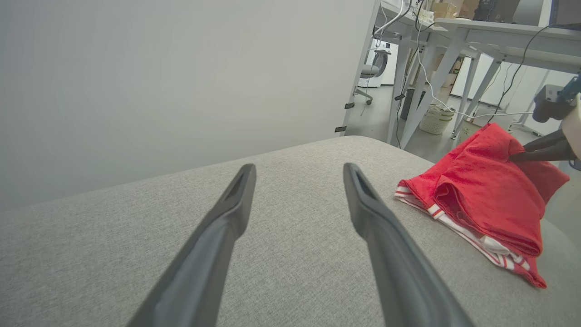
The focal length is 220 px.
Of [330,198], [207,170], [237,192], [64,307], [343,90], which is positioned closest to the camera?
[237,192]

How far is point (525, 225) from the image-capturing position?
0.889ft

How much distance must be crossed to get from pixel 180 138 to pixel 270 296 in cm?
44.8

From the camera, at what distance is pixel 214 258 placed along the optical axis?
0.064m

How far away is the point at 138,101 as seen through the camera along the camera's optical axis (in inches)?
17.29

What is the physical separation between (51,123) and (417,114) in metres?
1.294

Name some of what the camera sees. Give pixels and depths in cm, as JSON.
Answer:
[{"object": "pale wall", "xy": [182, 81], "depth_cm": 47.0}, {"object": "garment", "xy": [481, 190], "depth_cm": 31.9}]

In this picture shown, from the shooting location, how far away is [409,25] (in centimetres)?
104.5

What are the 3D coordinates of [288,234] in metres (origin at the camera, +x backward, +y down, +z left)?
(-0.240, 0.086, 0.002)

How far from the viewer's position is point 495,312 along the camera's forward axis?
0.199 meters

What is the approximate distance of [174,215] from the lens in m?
0.244

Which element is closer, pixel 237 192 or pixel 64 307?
pixel 237 192

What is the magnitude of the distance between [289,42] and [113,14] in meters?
0.374

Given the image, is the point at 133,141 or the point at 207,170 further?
the point at 133,141

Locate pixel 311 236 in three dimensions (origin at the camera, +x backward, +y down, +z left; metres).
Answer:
(-0.242, 0.090, -0.023)

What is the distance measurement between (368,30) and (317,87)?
0.257 m

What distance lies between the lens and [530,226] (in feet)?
0.876

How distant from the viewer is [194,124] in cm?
52.6
